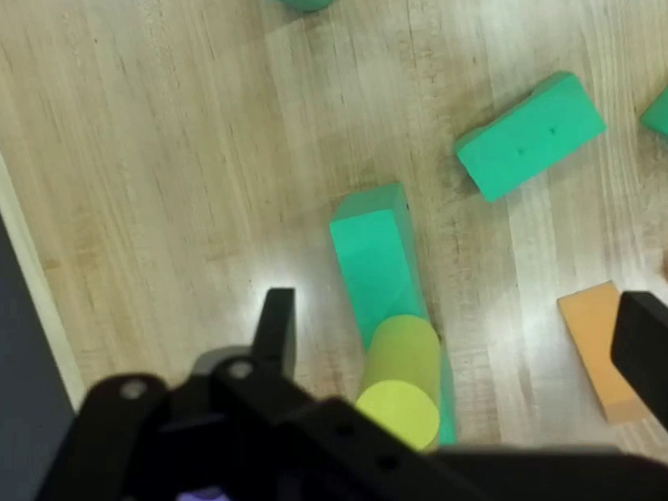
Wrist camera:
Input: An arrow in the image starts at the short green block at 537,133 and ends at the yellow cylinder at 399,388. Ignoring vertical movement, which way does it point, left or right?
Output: left
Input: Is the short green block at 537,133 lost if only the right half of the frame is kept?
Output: no
